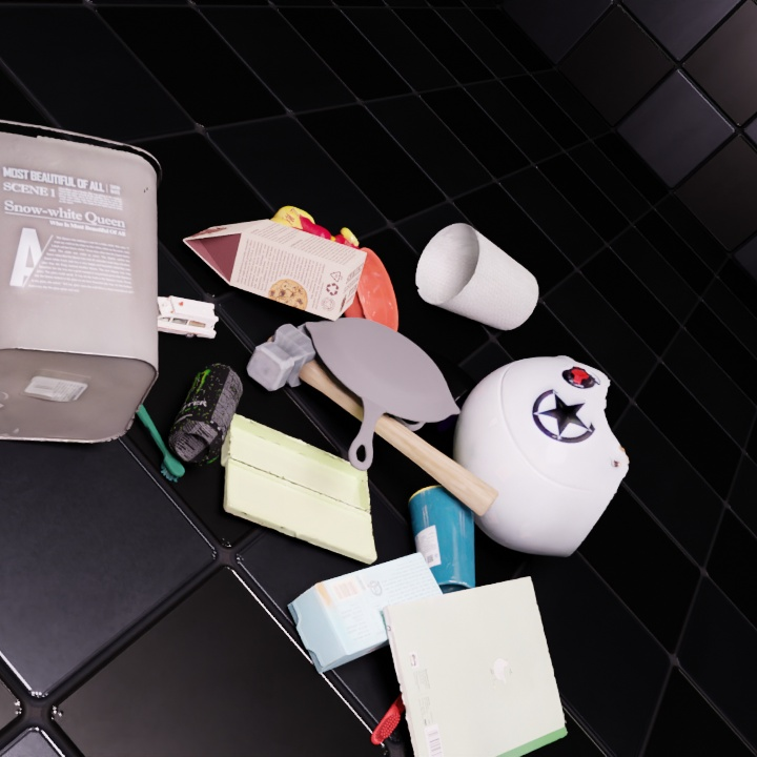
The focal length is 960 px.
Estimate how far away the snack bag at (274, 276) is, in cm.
120.4
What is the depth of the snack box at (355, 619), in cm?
98.4
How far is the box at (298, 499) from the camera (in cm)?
104.3
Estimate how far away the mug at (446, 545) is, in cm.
110.5
